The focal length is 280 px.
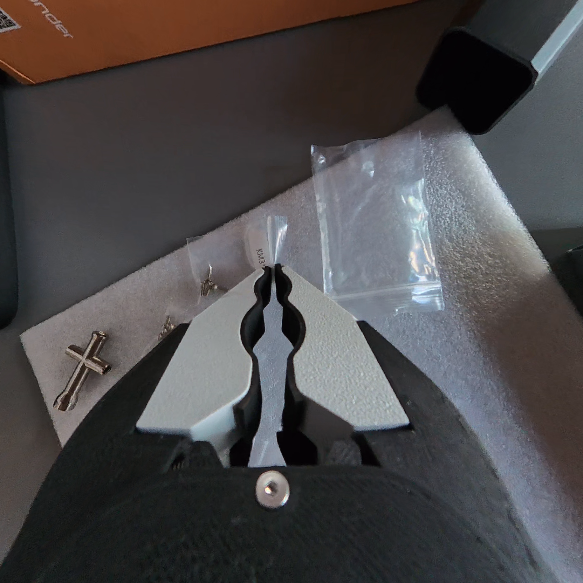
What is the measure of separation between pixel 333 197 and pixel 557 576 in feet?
0.685

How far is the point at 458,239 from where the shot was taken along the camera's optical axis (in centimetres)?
15.2

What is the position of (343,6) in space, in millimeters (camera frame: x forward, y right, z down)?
(161, 29, -159)

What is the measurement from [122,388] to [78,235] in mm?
146

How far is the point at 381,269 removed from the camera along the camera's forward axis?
0.151 m

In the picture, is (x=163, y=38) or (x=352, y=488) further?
(x=163, y=38)

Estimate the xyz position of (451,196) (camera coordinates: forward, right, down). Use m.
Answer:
(0.153, 0.083, -0.050)

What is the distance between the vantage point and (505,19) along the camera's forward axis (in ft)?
0.387

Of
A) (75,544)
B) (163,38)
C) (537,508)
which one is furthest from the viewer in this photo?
(163,38)

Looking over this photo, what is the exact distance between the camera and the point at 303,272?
15.6 cm

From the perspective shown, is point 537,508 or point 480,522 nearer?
point 480,522

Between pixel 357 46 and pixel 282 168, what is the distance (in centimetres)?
8.2

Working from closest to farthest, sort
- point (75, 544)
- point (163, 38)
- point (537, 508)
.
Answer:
point (75, 544) → point (537, 508) → point (163, 38)

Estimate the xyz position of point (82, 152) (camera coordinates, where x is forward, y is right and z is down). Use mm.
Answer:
(173, -134, -88)

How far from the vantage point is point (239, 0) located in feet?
0.487

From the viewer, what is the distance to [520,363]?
0.145 metres

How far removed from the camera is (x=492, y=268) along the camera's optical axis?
149 mm

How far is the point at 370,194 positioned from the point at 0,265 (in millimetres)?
220

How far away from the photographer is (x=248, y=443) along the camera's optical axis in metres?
0.149

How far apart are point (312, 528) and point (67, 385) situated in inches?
6.60

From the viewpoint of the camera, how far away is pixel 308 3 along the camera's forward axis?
0.156 metres

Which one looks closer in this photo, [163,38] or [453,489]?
[453,489]
